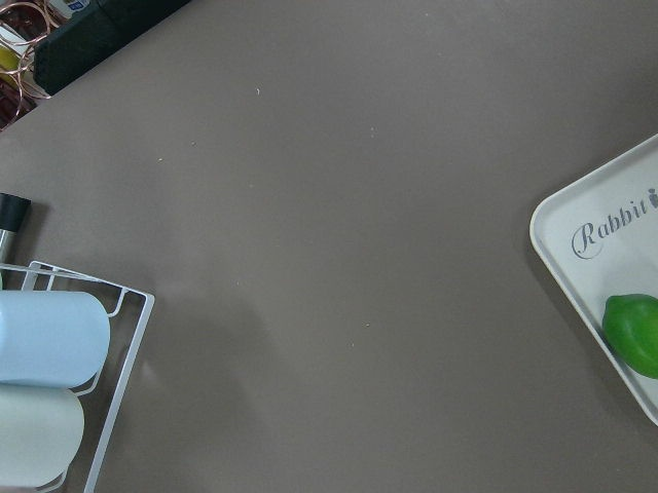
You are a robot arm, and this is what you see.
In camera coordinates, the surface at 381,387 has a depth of 16.2 in.
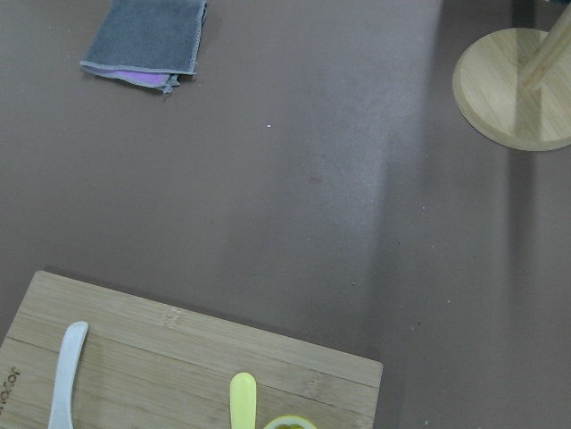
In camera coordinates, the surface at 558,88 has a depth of 16.8 in.
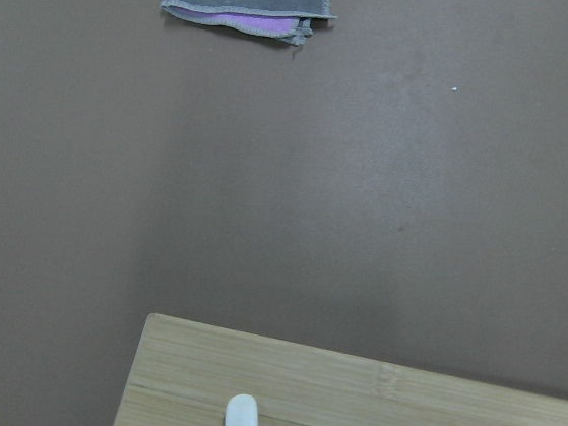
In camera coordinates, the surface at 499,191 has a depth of 12.7 in.
